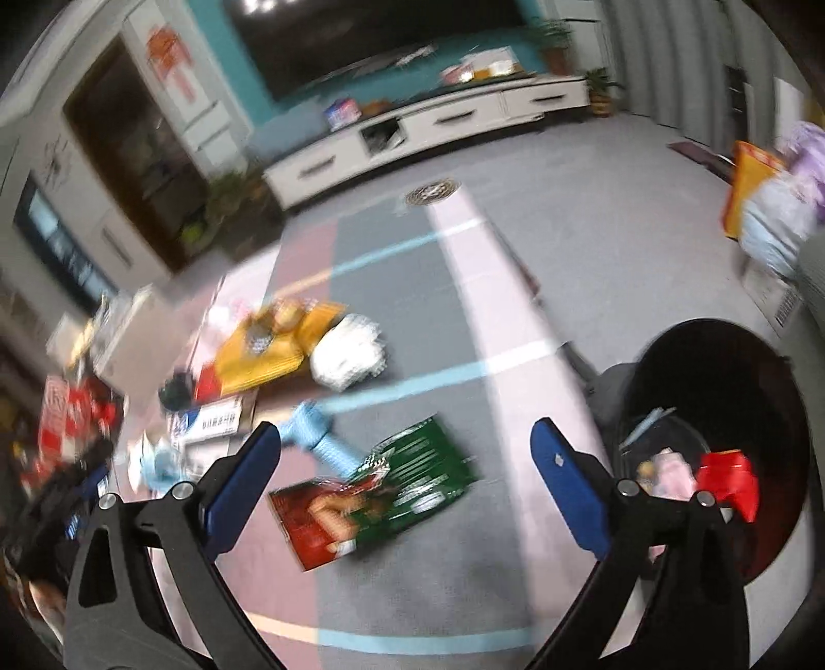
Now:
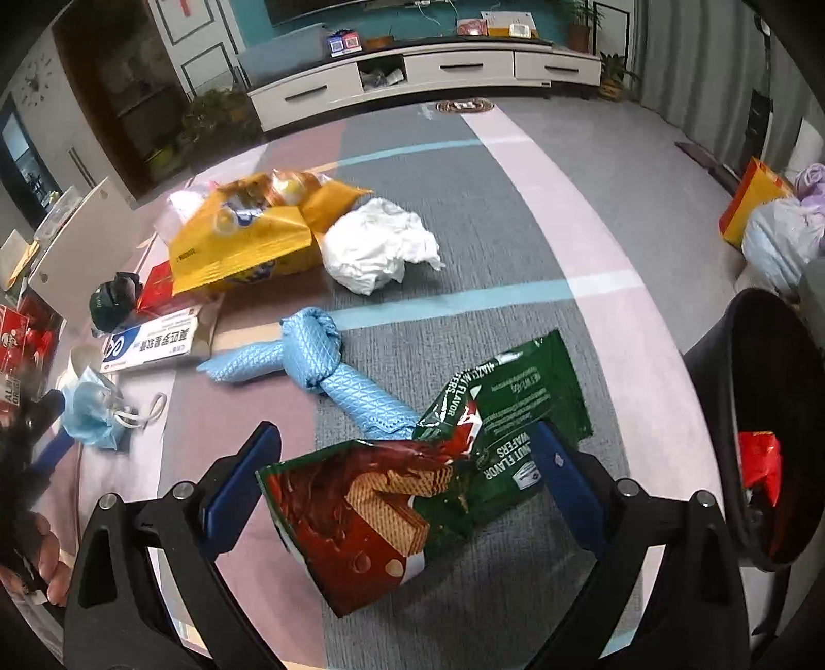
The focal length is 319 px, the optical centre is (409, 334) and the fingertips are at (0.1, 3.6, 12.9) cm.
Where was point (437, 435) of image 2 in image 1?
[360, 478]
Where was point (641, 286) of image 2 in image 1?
[548, 354]
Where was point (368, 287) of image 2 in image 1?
[341, 386]
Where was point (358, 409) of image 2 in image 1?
[335, 462]
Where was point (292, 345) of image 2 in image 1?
[296, 426]
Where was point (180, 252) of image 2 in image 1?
[222, 368]
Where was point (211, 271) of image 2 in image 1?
[244, 381]
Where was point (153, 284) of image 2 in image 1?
[205, 382]
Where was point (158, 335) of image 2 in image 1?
[214, 418]
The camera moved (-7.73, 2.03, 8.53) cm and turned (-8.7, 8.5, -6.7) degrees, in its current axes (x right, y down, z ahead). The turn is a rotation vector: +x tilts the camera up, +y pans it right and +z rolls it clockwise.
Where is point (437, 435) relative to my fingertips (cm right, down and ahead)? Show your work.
Same point in image 1: (360, 478)
Lens distortion: too large to triangulate
Depth by eye ≈ 10.7 cm
Right of the camera = (x − centre x) × depth ÷ focal length = (437 − 409) × 10.7 ÷ 319 = 0.9 cm
Down from the camera = (y − centre y) × depth ÷ focal length = (435 − 334) × 10.7 ÷ 319 = 3.4 cm
From the fingertips = (right, down, depth) − fingertips = (0.9, 3.4, 10.7) − (0.1, 3.6, 12.9) = (0.8, -0.2, -2.2) cm
Would closing now pinch that exact spot? yes
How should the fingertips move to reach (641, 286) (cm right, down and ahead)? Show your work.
Same point in image 1: (548, 354)
Lens distortion: too large to triangulate
Depth by eye ≈ 16.8 cm
Right of the camera ≈ 15.4 cm
Down from the camera ≈ -3.2 cm
From the fingertips = (right, down, depth) − fingertips = (15.4, -3.2, 16.8) − (0.1, 3.6, 12.9) = (15.3, -6.8, 3.9) cm
Would closing now pinch that exact spot? no
